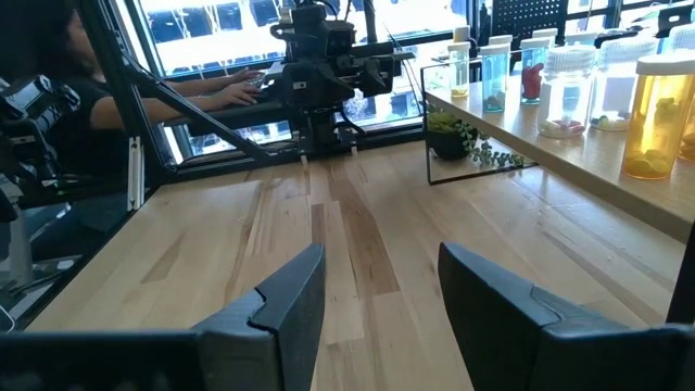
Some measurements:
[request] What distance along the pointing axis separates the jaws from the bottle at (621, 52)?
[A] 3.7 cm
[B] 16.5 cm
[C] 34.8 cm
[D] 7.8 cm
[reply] B
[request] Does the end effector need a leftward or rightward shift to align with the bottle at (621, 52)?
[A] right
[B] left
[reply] A
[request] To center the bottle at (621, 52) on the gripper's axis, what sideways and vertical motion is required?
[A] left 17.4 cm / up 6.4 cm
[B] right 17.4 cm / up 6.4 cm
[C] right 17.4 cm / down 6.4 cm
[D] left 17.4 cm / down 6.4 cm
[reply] B
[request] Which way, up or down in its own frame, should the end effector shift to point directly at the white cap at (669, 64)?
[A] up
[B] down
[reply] A
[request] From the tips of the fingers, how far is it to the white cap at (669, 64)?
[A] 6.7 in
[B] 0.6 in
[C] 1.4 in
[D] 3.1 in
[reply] A
